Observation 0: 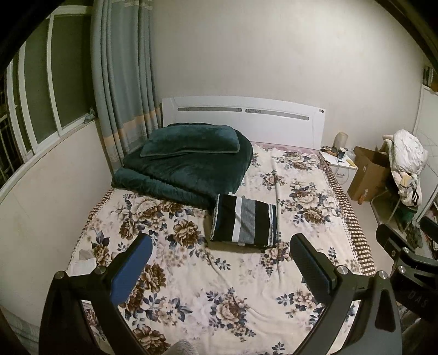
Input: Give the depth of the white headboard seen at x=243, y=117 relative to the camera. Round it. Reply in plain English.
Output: Somewhere near 64 inches.
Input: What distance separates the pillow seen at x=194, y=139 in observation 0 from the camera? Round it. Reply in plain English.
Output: I'd estimate 44 inches.
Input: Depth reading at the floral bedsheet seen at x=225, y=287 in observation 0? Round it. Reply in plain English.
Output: Approximately 23 inches.
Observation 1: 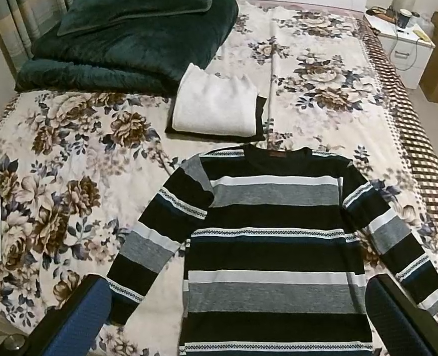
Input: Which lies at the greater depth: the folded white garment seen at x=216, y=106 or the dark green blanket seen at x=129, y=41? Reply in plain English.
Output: The dark green blanket is deeper.
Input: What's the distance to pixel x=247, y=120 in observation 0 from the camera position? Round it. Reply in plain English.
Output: Close to 64 inches.
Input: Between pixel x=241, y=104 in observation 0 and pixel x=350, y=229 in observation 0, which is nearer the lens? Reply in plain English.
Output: Closer: pixel x=350, y=229 in observation 0
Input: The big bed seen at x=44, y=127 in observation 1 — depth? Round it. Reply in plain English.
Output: 42 inches from the camera.
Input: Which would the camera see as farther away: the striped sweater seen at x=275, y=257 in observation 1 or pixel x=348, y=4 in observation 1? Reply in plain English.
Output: Pixel x=348, y=4 in observation 1 is deeper.
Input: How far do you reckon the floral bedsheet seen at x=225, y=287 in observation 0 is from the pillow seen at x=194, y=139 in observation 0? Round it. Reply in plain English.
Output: Just about 37 inches.
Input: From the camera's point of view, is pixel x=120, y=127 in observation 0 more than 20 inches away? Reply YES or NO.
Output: YES
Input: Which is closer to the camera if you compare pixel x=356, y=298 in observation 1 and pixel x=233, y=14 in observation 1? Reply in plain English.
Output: Pixel x=356, y=298 in observation 1 is nearer the lens.
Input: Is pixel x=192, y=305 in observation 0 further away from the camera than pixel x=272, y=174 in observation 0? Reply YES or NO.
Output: NO
